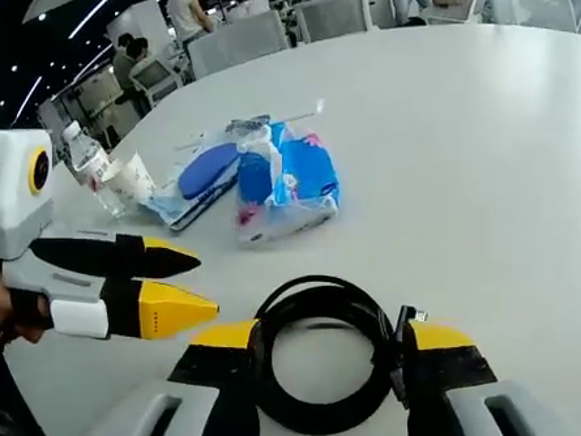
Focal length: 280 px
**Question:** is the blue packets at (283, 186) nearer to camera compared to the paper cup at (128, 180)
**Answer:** yes

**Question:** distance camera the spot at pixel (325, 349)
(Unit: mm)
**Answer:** 180 mm

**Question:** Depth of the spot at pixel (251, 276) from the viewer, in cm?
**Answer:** 24.7 cm

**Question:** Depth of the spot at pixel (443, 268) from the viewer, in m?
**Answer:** 0.186 m

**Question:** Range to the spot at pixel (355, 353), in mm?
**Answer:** 171 mm

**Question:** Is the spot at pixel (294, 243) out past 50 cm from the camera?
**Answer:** no

